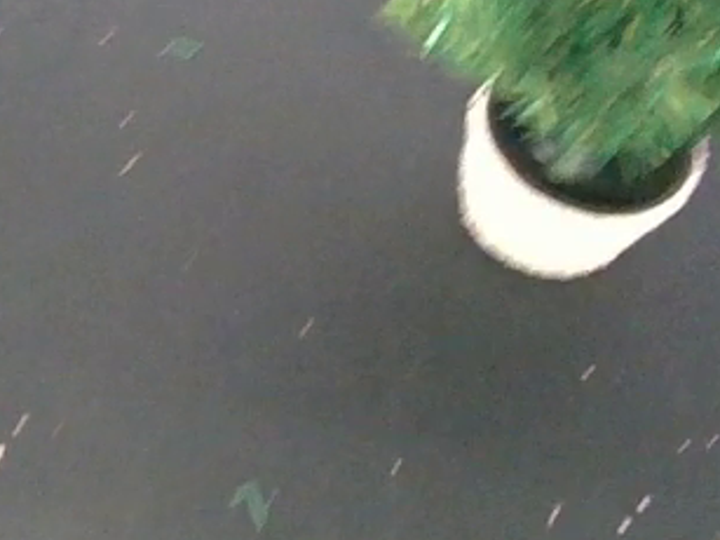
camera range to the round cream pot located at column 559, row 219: 41.6 centimeters
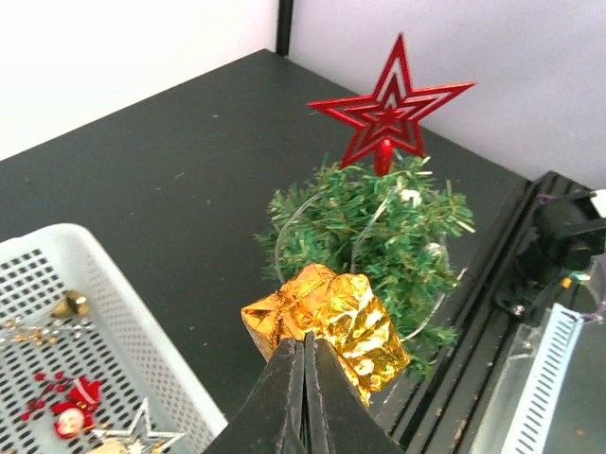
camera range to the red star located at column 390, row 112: 21.5 centimeters
